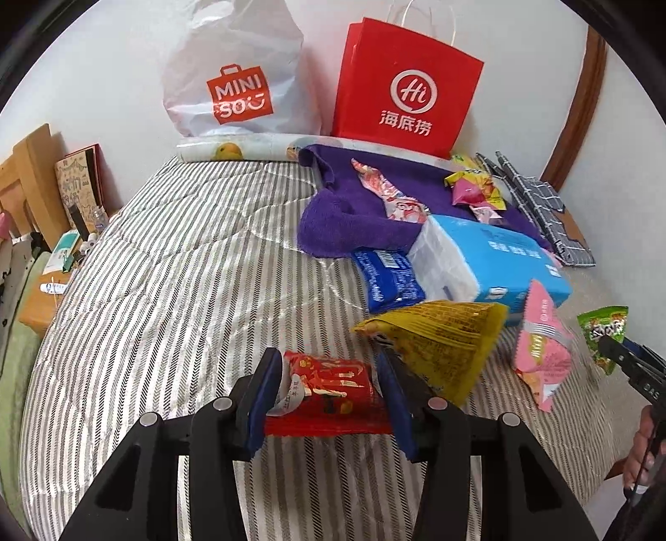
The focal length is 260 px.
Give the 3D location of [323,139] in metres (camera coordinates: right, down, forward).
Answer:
(-0.014, -0.196, 0.351)

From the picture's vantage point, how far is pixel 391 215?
26.5 cm

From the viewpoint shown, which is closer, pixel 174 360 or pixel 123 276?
pixel 174 360

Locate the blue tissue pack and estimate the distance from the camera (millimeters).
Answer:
(492,262), 160 millimeters

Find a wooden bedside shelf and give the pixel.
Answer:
[40,309]

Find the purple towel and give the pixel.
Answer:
(345, 208)

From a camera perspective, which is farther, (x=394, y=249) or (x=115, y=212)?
(x=115, y=212)

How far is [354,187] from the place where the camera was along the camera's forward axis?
12.82 inches

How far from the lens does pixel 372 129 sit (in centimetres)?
40.2

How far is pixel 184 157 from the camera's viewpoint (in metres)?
0.32

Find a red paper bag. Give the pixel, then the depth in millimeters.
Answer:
(404,90), 349 millimeters

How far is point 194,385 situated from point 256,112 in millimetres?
366

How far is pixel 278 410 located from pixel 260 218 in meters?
0.20

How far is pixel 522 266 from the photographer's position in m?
0.17

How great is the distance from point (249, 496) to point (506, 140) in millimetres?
811

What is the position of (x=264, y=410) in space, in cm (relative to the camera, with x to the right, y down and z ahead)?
(-2.4, 4.8, 7.7)

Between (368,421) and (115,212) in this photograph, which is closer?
(368,421)

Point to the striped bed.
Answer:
(166, 291)

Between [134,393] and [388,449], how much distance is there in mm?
150

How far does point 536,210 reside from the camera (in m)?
0.38

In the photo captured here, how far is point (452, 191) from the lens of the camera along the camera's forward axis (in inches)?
14.55

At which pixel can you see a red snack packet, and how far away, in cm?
[330,392], 9.3 cm

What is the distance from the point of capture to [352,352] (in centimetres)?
15.9
